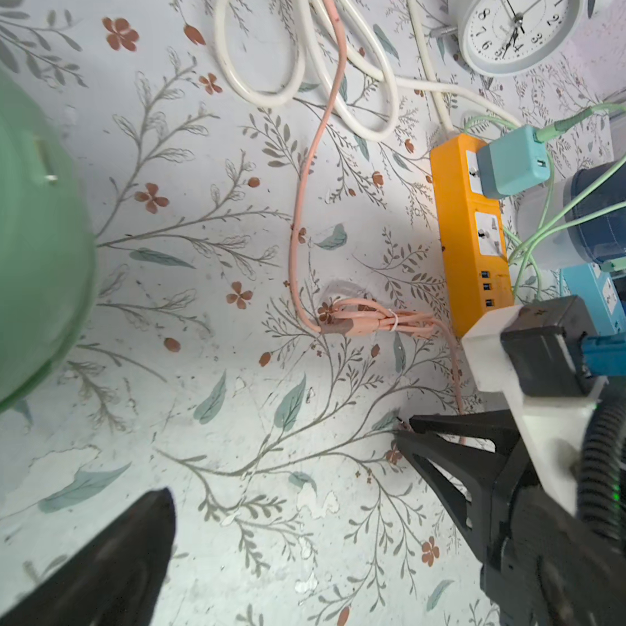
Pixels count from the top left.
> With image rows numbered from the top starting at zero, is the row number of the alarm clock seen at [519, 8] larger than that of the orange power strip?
No
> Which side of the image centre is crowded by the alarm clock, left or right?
Right
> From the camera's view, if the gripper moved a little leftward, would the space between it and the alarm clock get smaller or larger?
Larger
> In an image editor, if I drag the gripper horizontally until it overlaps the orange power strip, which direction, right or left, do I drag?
Right
